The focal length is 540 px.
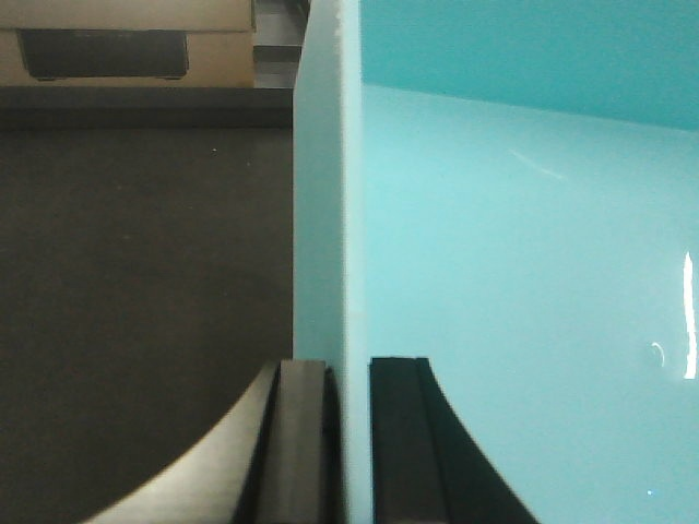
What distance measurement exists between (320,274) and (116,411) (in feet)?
1.495

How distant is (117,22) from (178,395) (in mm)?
564

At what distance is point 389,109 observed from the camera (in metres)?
0.251

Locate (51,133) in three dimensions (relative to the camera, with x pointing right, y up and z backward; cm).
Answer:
(-43.9, 16.3, -84.1)

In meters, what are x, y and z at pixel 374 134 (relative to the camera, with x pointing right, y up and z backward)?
(0.017, 0.048, -0.248)

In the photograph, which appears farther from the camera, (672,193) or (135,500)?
(672,193)

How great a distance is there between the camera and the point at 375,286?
225mm

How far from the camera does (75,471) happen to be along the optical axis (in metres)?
0.474

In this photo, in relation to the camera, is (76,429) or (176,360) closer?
(76,429)

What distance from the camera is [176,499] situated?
0.230 ft

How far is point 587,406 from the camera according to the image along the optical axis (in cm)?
21.6

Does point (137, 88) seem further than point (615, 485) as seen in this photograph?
Yes

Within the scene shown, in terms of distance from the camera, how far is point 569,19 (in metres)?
0.223

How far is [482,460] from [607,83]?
21.9cm

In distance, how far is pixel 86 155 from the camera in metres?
0.814

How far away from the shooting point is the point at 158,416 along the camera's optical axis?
522 millimetres

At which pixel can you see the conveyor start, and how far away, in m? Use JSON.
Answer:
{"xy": [142, 273], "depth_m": 0.659}

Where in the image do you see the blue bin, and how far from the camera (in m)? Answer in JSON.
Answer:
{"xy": [524, 273], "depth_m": 0.227}

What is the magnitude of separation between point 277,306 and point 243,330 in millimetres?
54
